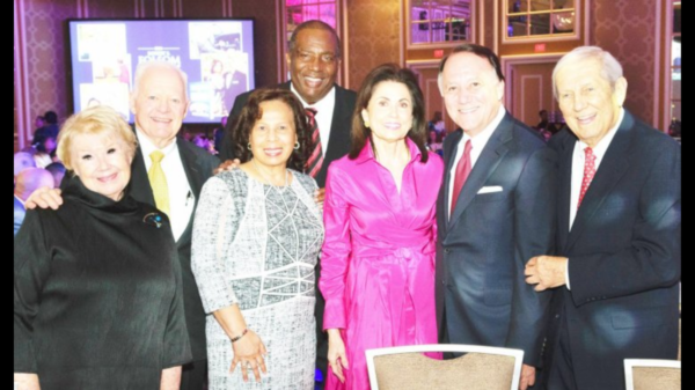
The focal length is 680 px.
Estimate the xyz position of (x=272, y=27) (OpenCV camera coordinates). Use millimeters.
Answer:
(-1571, -3532, 14383)

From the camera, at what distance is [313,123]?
126 inches

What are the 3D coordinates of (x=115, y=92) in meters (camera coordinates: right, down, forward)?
(-4.54, -2.02, 13.38)

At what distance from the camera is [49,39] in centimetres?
1362

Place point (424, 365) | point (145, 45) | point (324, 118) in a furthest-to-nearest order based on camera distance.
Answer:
point (145, 45) > point (324, 118) > point (424, 365)

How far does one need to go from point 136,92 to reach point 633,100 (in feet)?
37.1

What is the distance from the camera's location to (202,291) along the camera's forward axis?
2.33m

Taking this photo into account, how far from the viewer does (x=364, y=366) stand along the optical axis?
8.27 ft

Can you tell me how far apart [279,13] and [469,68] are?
1247 cm

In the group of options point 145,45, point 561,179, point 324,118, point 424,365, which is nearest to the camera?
point 424,365

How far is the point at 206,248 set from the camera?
7.60ft

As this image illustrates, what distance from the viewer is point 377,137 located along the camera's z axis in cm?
260

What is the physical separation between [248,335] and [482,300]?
0.83 metres

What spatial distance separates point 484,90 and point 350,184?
59 cm

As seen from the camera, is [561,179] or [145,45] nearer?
[561,179]

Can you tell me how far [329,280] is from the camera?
255cm

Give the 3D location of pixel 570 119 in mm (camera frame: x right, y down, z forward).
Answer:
(767, -259, 2354)

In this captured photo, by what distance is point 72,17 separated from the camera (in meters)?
13.7

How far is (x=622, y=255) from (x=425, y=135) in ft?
2.75

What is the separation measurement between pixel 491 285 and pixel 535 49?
37.0ft

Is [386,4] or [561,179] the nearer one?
[561,179]

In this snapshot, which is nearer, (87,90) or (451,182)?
(451,182)

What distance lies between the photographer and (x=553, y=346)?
2463 millimetres
